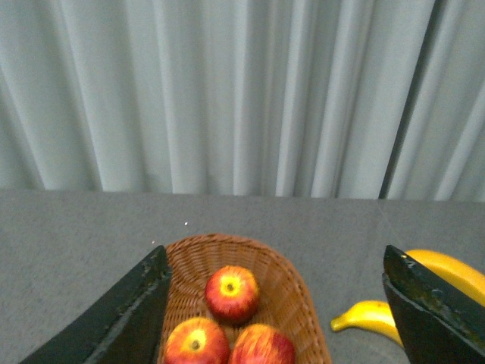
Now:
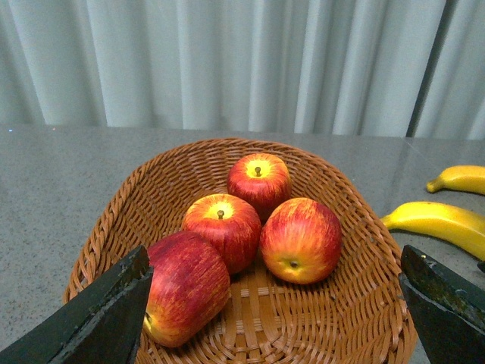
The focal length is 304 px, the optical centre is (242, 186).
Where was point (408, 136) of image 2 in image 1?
[380, 198]
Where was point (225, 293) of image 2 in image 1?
out of view
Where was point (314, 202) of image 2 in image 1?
[271, 335]
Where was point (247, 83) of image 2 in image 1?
[231, 153]
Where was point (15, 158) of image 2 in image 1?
[19, 238]
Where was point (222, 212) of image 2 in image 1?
[196, 343]
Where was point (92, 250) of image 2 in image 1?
out of view
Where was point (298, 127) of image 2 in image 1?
[279, 188]
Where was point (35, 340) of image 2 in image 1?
on the gripper
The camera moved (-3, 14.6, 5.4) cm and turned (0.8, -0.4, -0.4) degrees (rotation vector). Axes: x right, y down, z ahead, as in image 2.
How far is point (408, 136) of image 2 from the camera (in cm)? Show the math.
In image 1: (380, 198)
Lens distortion: small
With the camera's turn undone = (380, 198) rotated by (-0.8, 0.4, 0.4) degrees = (383, 203)
Parallax in y = 203 - 136 = 67 px
Pixels from centre = 203 - 186 = 17 px
Depth = (focal length * move down - pixels from centre * move ahead) / parallax = (304 * 14.6 - 17 * 5.4) / 67 = (4438.4 - 91.8) / 67 = 4346.6 / 67 = 64.9 cm
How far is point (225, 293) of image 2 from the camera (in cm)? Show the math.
In image 1: out of view, so can't triangulate
Depth ~ 21.5 cm
